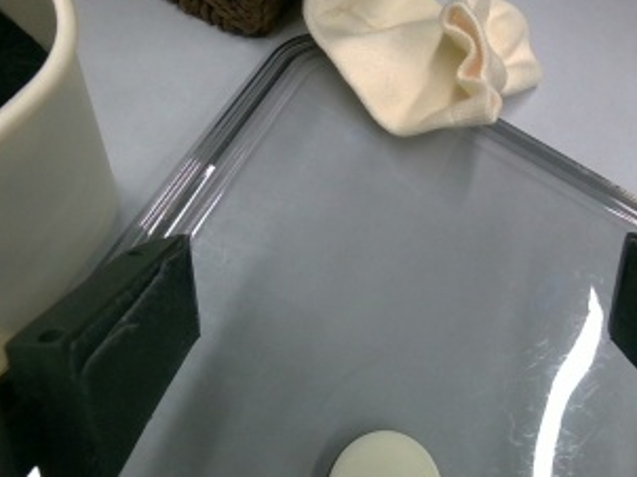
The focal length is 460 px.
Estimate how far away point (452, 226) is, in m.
0.175
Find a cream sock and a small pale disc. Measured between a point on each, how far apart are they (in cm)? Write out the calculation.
Cream sock: pixel (431, 60), depth ≈ 18.1 cm
Small pale disc: pixel (384, 454), depth ≈ 13.4 cm
Gap in the image plane ≈ 13.4 cm
Depth gap = 18.1 - 13.4 = 4.7 cm
Total distance = √(gap in the image plane² + depth gap²) = √(13.4² + 4.7²) = 14.2 cm
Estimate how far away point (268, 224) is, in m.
0.155
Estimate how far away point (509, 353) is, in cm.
16.2
